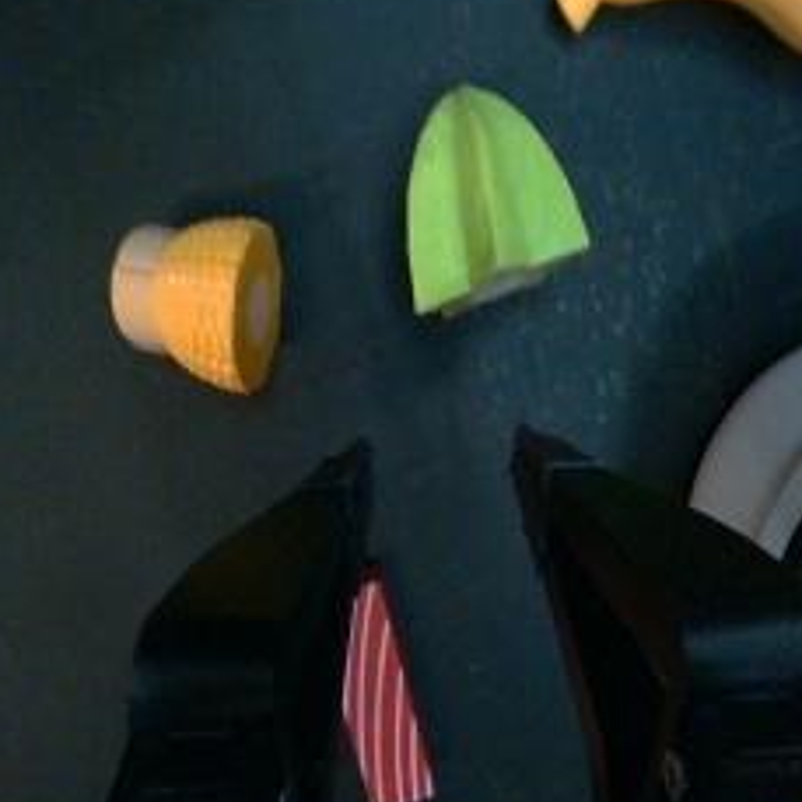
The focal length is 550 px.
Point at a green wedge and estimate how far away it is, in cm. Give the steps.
Position in the image: (492, 204)
Edges: (406, 218), (558, 163)
Size in the image = √((558 - 406)² + (218 - 163)²) = 162 px
True size ≈ 4.4 cm
Distance = focal length · true size / size in the image = 550 · 4.4 / 162 = 14.9 cm
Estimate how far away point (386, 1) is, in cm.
16.9
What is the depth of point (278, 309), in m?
0.180
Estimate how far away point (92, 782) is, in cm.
21.4
